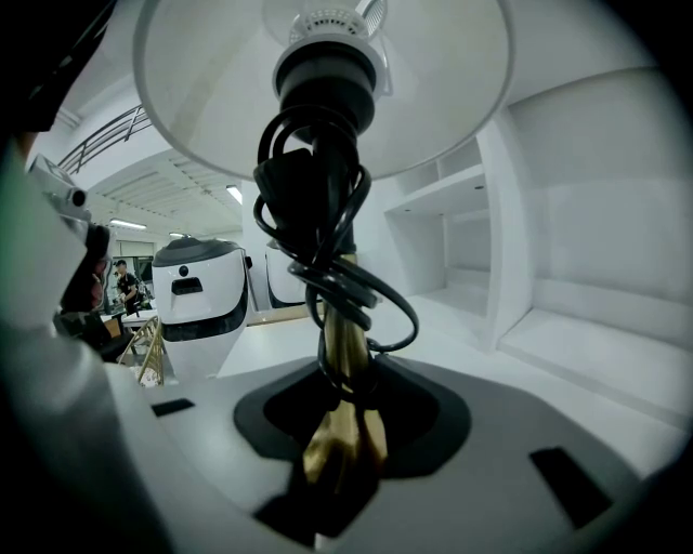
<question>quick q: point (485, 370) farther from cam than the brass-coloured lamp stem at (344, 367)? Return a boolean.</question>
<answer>True</answer>
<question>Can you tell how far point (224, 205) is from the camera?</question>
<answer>The z-distance from the camera to point (224, 205) is 3.270m.</answer>
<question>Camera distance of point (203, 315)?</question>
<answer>The z-distance from the camera to point (203, 315) is 0.642m.</answer>
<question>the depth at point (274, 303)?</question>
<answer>The camera sees point (274, 303) at a depth of 0.866m.</answer>
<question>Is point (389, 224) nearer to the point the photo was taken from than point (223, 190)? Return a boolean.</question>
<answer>True</answer>
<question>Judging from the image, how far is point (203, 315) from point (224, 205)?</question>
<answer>The 3D distance between point (203, 315) and point (224, 205) comes to 3.989m.</answer>
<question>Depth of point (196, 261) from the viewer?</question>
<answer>Relative to the camera, point (196, 261) sits at a depth of 0.624m.</answer>
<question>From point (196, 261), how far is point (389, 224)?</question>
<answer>The straight-line distance between point (196, 261) and point (389, 224) is 0.875m.</answer>
